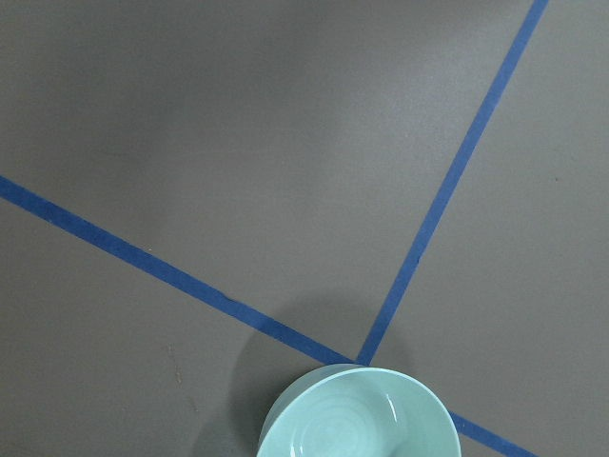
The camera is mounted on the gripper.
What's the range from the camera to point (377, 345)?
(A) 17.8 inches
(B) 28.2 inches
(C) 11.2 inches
C
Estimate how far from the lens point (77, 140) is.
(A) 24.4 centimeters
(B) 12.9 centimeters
A
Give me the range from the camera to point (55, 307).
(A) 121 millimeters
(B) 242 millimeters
B
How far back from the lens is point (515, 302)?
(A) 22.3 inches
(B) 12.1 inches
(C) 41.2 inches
B
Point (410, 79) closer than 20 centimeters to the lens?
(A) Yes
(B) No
B
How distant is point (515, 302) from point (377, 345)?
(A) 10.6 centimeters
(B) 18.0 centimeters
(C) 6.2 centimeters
A
